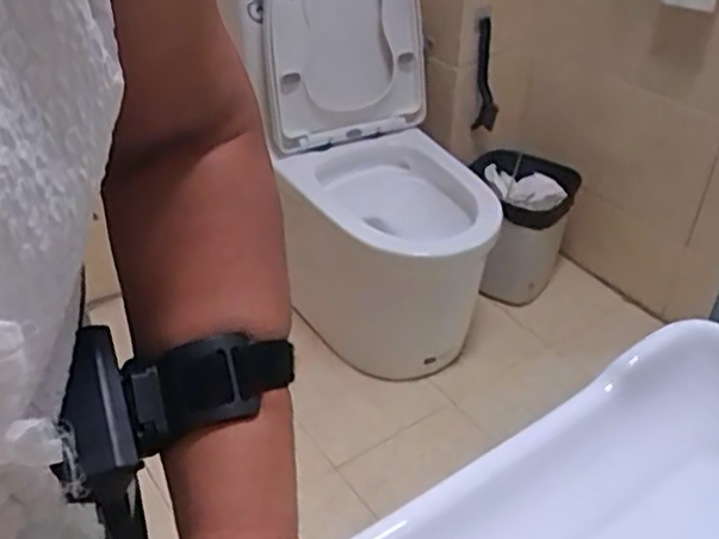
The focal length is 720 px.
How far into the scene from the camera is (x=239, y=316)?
1.037ft

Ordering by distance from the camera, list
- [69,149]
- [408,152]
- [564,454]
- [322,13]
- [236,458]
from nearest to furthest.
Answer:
[69,149], [236,458], [564,454], [322,13], [408,152]

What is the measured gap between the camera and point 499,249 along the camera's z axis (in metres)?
1.748

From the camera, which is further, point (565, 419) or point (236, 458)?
point (565, 419)

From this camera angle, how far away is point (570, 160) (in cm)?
192.8

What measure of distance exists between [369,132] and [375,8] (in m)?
0.269

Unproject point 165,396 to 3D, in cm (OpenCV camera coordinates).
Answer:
(-8.2, 5.3, 30.5)

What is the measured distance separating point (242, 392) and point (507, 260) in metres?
1.509

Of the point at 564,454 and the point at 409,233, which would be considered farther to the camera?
the point at 409,233

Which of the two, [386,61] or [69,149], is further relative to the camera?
[386,61]

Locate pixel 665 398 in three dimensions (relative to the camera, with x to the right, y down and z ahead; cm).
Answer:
(18.4, 7.8, 43.2)

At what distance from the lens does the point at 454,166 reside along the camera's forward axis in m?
1.599

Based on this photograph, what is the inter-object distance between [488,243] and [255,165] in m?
1.164

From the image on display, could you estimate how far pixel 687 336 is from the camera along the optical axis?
44.7cm

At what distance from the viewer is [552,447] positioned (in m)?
0.440

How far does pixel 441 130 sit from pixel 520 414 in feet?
2.285

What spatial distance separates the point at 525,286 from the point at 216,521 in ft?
5.135

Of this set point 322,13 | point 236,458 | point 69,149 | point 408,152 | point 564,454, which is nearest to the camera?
point 69,149

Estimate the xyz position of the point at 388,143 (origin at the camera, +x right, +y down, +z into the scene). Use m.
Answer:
(0.069, -0.302, 1.727)

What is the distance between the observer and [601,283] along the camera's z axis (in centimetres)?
191.5

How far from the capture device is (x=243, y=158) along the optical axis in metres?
0.335

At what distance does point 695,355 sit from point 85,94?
1.254 ft

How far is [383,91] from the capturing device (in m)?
1.595
